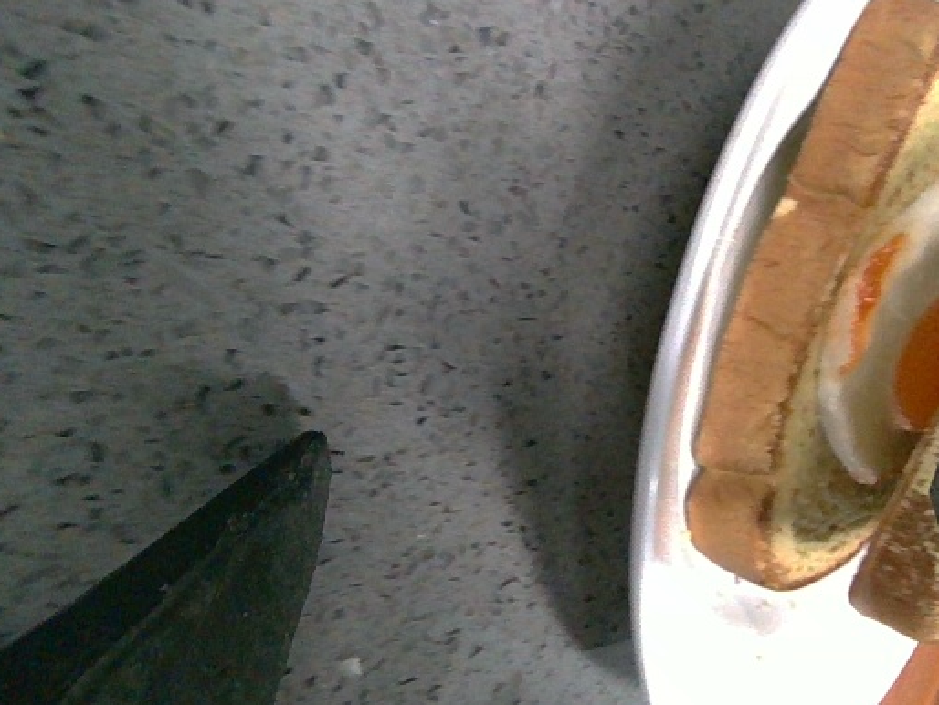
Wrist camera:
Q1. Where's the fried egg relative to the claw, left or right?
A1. right

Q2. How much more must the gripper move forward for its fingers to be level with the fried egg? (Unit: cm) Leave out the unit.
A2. 5.3

